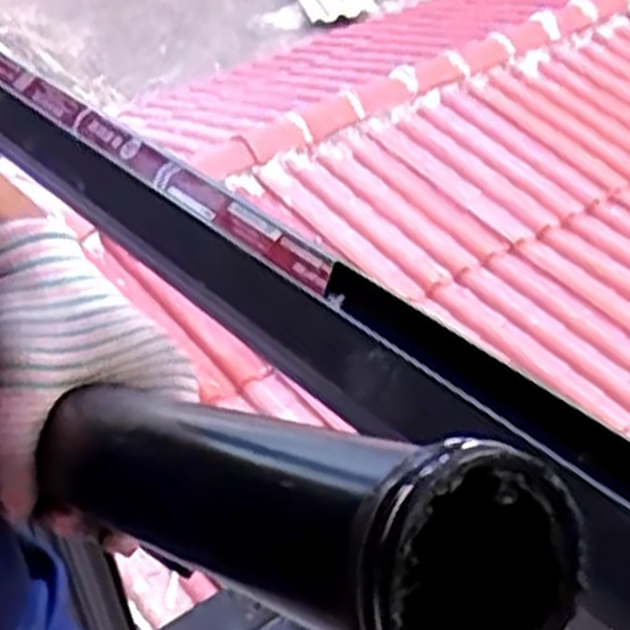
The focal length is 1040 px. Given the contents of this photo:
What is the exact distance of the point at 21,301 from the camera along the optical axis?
0.421 meters

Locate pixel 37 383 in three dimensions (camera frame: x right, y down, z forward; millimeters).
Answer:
(-107, 26, 398)

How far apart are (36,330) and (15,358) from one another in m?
0.016

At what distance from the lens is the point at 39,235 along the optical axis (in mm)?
435

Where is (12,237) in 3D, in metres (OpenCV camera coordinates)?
(-0.125, -0.032, 0.432)

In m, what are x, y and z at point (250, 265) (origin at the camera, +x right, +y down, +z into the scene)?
(-0.050, -0.038, 0.811)

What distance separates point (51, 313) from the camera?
0.418 m

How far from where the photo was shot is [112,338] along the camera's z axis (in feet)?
1.376

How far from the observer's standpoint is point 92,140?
1.022m

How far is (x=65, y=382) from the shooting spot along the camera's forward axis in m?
0.407

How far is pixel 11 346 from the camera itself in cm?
40.0

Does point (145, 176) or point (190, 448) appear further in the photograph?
point (145, 176)

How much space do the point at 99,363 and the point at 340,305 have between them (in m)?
0.341

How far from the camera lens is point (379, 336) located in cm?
70.0

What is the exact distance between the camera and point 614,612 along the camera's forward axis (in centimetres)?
54.3

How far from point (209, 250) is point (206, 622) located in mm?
328

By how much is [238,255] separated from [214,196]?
9.6cm

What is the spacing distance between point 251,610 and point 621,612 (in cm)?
22.7

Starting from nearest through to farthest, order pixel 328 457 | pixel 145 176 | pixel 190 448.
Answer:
1. pixel 328 457
2. pixel 190 448
3. pixel 145 176

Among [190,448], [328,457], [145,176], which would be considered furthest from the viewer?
[145,176]
